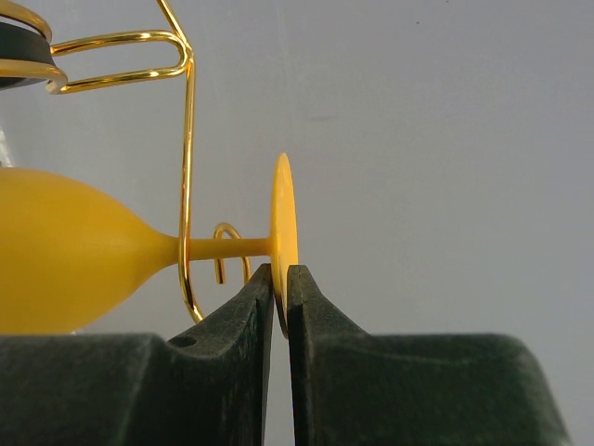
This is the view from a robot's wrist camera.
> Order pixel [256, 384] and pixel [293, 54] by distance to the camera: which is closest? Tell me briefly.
Going with pixel [256, 384].
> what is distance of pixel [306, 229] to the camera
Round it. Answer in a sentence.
Its depth is about 34 centimetres.
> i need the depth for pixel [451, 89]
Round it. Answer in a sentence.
It's roughly 28 centimetres from the lens.
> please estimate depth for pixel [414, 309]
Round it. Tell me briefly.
Maybe 34 centimetres.
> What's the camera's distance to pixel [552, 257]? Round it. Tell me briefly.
Somewhere near 30 centimetres.
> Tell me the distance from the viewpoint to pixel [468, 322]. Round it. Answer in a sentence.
It's 33 centimetres away.
